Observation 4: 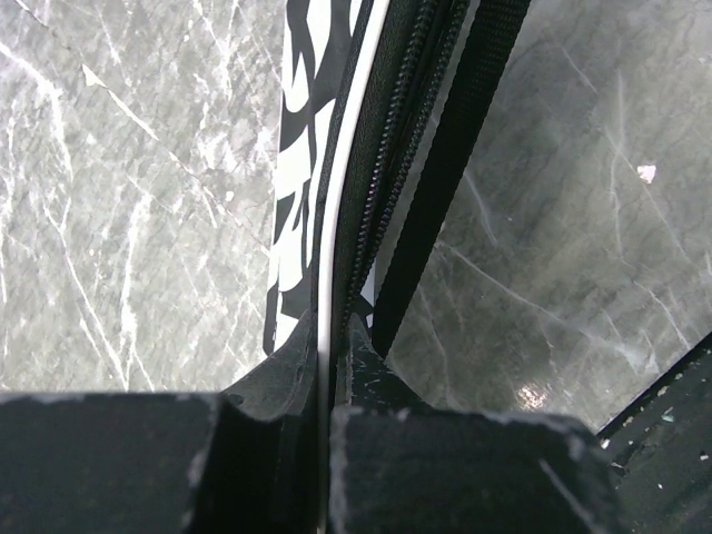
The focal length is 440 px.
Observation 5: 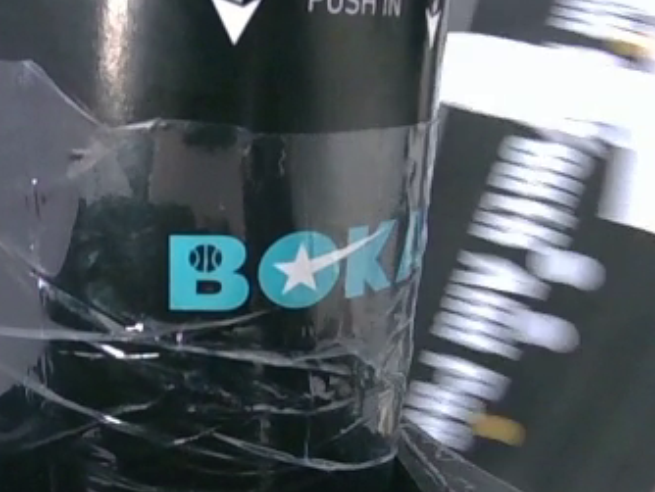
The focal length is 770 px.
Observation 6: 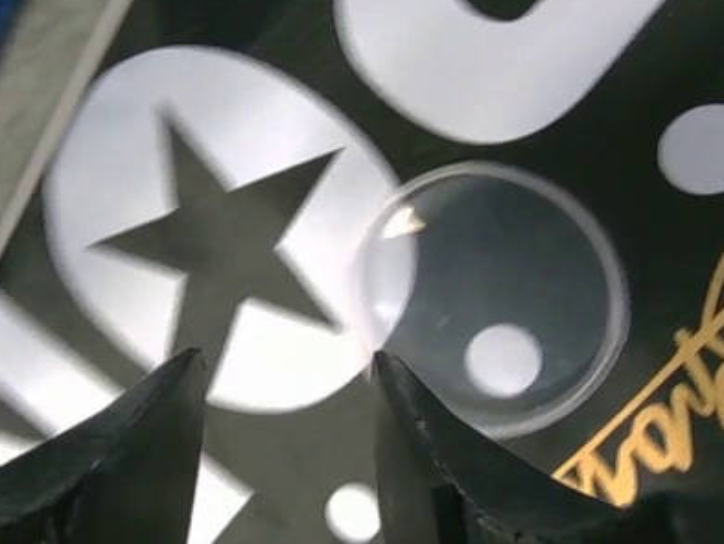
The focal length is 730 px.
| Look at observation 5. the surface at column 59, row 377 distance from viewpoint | 8 centimeters |
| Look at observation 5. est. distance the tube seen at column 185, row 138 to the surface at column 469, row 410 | 23 centimeters |
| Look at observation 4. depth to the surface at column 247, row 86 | 29 centimeters |
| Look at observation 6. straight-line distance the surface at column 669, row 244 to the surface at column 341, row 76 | 9 centimeters |
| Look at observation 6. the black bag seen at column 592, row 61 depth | 16 centimeters |
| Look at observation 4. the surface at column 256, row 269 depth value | 29 centimeters |
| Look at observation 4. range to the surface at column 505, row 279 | 24 centimeters |
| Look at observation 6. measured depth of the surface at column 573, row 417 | 18 centimeters |
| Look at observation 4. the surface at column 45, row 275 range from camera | 35 centimeters |
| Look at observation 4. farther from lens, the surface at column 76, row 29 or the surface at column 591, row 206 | The surface at column 76, row 29 |
